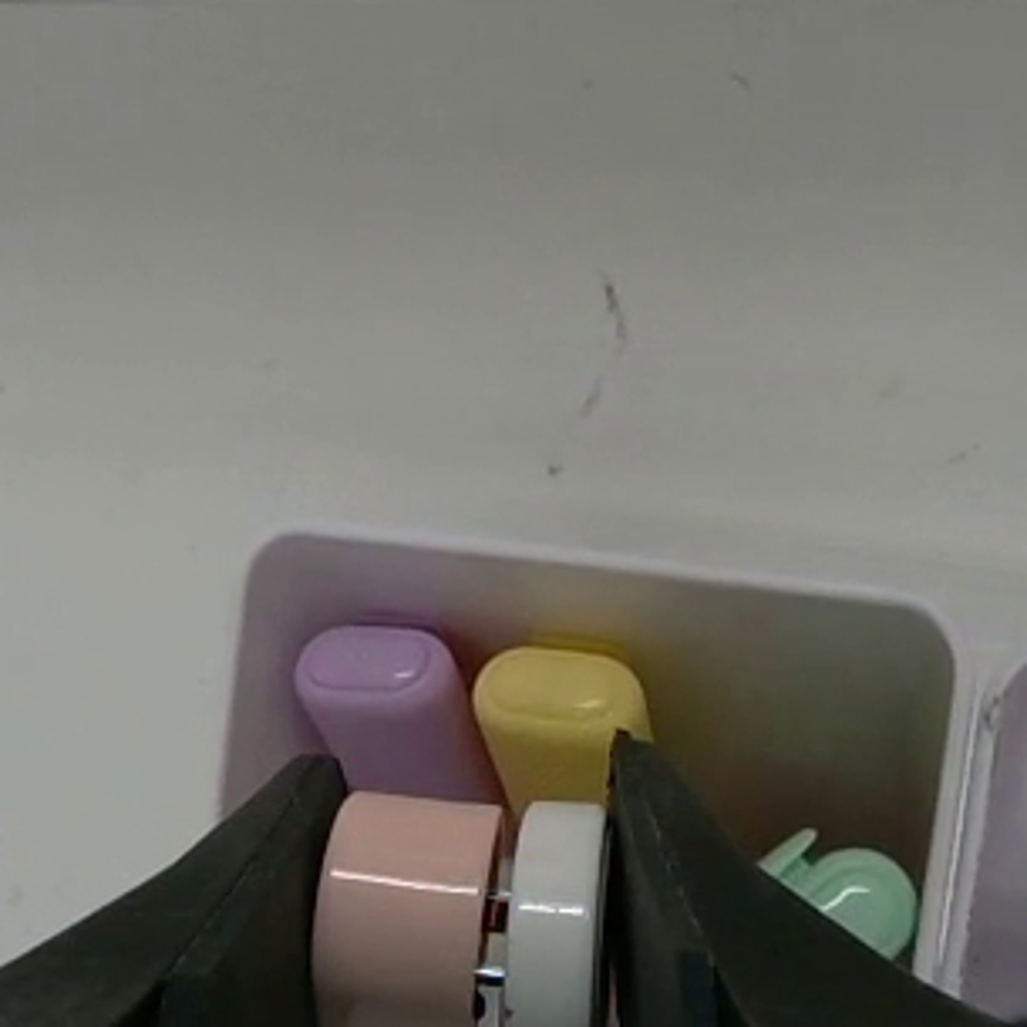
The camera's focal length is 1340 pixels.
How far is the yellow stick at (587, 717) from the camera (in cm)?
18.7
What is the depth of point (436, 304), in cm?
36.6
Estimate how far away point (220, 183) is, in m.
0.408
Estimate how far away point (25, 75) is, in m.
0.454
